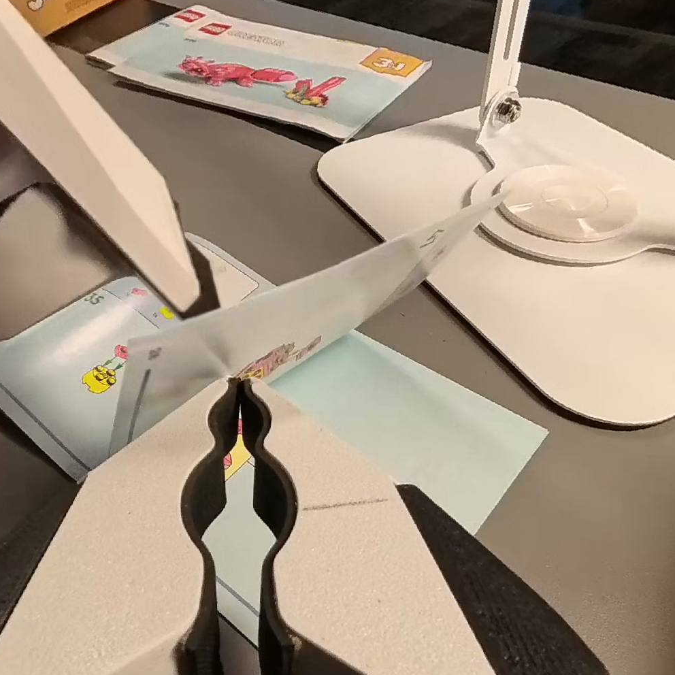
[request] Which of these two is further from the camera: the spot at pixel (309,314), the spot at pixel (531,282)?
[reply] The spot at pixel (531,282).
[request] Which of these two is further from the camera: the spot at pixel (565,82), the spot at pixel (544,346)?
[reply] The spot at pixel (565,82).
[request] The spot at pixel (482,337): less than 0.2 meters from camera?
[reply] No.
[request] Give the depth of the spot at pixel (334,346) relative to the camera. Report lengths in m.
[reply] Approximately 0.234 meters.
[request] how far away is the spot at pixel (544,346) from the spot at pixel (482,337)
Report lengths in m.
[reply] Approximately 0.023 meters.
